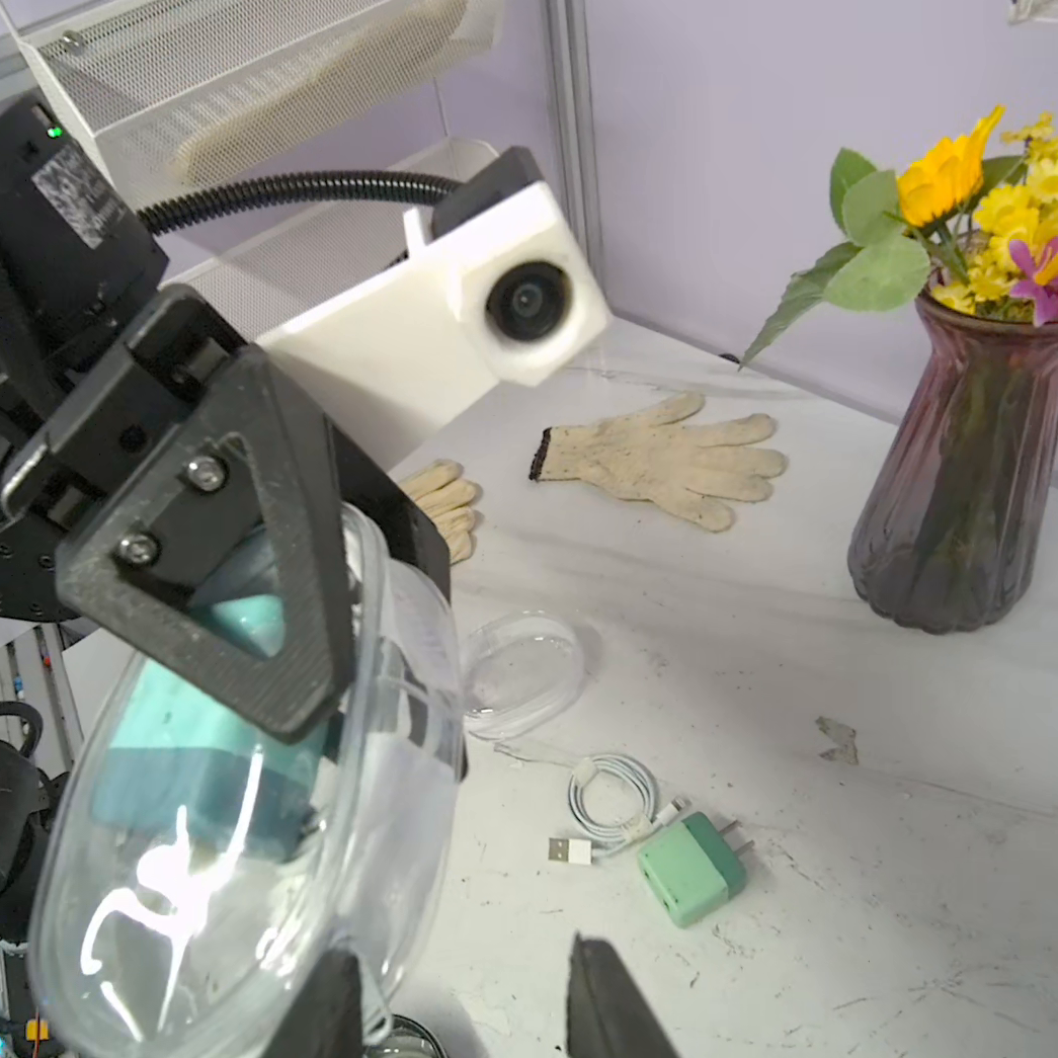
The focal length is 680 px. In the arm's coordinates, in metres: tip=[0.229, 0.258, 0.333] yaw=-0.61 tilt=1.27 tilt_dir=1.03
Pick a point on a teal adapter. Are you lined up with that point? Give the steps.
Teal adapter: at (191, 778)
Going straight down, the gripper lands: below the picture
Error right in the picture ≈ -0.048 m
Error up in the picture ≈ 0.034 m
Picture right, in the arm's axes = (cos(yaw), sin(yaw)) = (cos(-0.61), sin(-0.61)) = (0.820, -0.573)
Picture up, in the arm's axes = (-sin(yaw), cos(yaw)) = (0.573, 0.820)
Move = error right × picture right + error up × picture up = -0.048 × (0.820, -0.573) + 0.034 × (0.573, 0.820) = (-0.020, 0.055) m
Target = tip + move = (0.229, 0.258) + (-0.020, 0.055) = (0.209, 0.313) m
Distance to move = √((-0.020)² + 0.055²) = 0.059 m
Lined up (within 0.02 m)? 0.059 ≥ 0.02, so no
